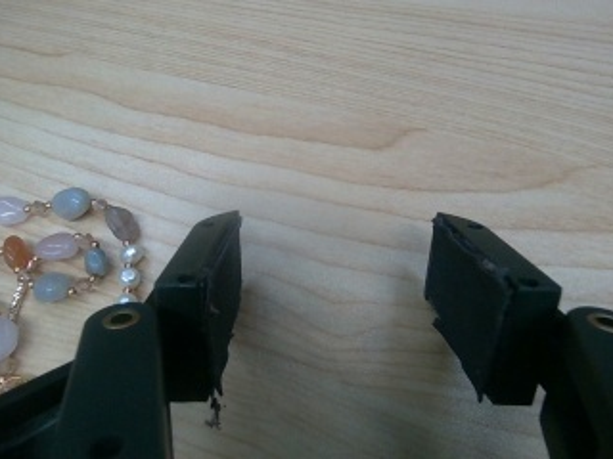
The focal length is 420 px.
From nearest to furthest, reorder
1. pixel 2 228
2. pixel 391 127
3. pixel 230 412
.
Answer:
1. pixel 230 412
2. pixel 2 228
3. pixel 391 127

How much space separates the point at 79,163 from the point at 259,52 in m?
0.079

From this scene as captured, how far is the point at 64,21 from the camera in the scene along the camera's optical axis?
17.1 cm

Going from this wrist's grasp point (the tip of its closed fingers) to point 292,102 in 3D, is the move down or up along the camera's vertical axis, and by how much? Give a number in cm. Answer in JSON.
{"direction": "up", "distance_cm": 5.2}

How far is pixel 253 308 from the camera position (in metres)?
0.108

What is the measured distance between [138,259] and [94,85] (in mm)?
80

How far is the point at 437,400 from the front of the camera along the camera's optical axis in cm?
9.8

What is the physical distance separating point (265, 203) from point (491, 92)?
9.4 cm

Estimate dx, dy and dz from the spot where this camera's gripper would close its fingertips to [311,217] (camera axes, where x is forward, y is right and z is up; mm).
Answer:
(11, -4, 10)

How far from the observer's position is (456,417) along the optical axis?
97 millimetres

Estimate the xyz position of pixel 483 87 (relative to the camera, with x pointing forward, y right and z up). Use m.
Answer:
(0.154, 0.065, 0.053)

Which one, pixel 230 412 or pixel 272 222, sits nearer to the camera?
pixel 230 412

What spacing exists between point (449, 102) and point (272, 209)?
77 millimetres

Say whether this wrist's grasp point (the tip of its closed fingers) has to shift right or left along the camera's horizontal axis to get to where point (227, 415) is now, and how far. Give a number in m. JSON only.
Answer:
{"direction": "left", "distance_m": 0.024}

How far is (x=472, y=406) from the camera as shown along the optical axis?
98 mm

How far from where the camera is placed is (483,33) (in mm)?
171

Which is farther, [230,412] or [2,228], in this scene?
[2,228]

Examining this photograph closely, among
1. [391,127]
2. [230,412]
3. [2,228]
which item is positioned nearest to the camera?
[230,412]

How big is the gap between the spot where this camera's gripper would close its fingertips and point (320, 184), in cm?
2.6

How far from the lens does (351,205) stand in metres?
0.126

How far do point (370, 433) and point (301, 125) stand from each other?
9.6cm

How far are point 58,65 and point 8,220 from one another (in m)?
0.071

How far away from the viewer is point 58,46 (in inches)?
6.40

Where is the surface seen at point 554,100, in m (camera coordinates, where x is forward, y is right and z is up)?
(0.152, 0.089, 0.047)

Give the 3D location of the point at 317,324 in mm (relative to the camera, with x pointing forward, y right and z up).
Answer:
(107, 3, -24)

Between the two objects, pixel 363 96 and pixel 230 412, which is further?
pixel 363 96

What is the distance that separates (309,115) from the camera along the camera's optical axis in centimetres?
14.4
